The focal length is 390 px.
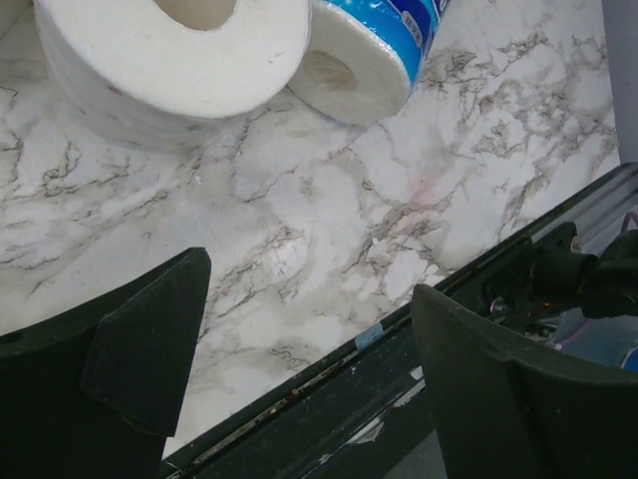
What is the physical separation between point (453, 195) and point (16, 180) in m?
0.364

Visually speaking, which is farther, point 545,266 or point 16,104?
point 545,266

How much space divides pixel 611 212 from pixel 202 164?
0.619m

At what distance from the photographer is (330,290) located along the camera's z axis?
33.6 cm

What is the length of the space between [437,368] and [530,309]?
0.425 meters

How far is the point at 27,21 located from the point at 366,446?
0.406m

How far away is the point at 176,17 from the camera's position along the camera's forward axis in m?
0.154

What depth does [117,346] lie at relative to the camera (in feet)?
0.282

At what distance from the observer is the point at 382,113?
27.8 centimetres

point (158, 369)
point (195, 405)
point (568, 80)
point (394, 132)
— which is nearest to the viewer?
point (158, 369)

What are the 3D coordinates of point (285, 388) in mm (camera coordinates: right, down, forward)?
(-30, 119, 323)

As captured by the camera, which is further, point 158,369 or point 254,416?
point 254,416

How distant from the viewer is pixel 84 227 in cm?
23.9

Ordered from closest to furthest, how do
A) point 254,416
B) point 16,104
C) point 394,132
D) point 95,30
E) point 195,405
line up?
point 95,30, point 16,104, point 195,405, point 254,416, point 394,132

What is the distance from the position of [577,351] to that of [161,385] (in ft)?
2.043

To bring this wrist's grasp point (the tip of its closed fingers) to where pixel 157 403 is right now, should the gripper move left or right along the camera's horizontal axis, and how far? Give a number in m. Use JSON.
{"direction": "left", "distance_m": 0.038}

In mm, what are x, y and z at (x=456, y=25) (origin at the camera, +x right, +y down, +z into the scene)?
(137, -223, 395)

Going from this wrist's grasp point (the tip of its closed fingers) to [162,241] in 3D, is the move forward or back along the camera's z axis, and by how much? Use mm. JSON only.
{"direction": "forward", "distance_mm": 114}

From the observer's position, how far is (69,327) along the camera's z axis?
81 millimetres

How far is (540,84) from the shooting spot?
0.478 meters

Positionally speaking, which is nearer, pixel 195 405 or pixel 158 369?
pixel 158 369

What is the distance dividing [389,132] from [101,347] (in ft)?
1.060

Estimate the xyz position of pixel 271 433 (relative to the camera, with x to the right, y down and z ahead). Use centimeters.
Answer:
(-4.1, 15.4, 31.6)

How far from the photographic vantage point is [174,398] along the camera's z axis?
0.118 meters

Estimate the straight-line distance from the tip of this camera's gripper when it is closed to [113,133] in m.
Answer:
0.155

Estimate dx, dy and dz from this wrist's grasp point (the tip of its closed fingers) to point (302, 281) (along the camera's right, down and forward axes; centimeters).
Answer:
(-0.9, 1.2, 17.2)

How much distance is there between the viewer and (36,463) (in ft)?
0.207
